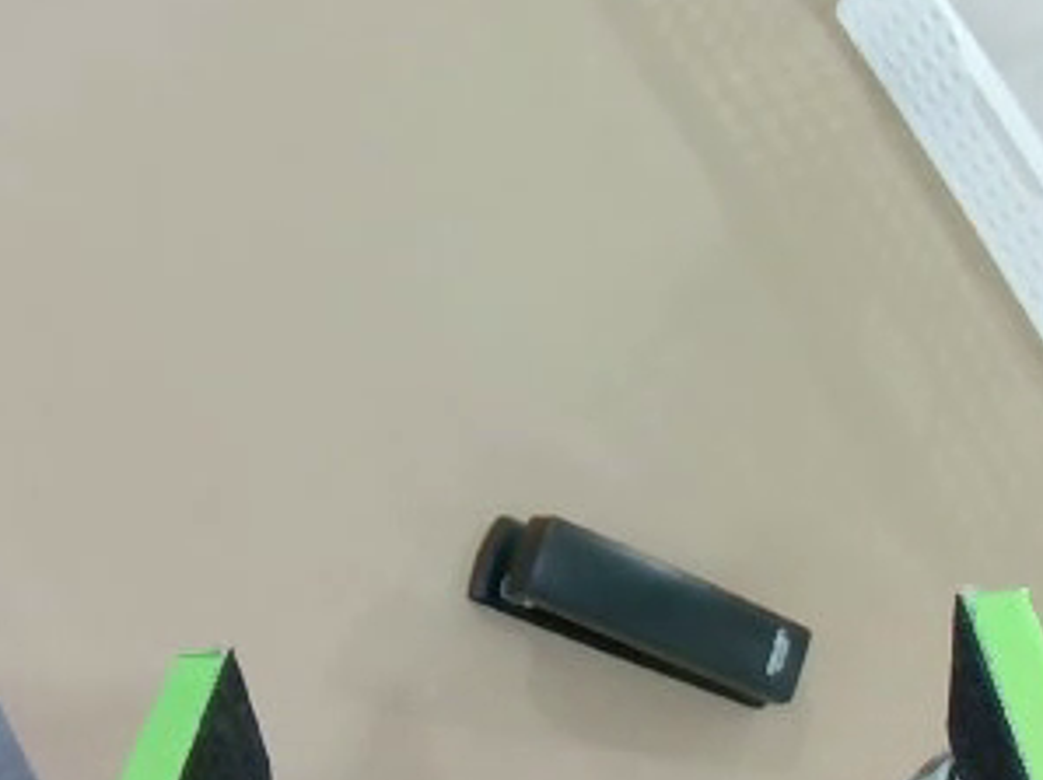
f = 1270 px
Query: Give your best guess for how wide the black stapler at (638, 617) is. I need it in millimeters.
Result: 36 mm
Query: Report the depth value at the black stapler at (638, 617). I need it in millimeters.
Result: 411 mm
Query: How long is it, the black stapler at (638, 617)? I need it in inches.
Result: 4.8 in
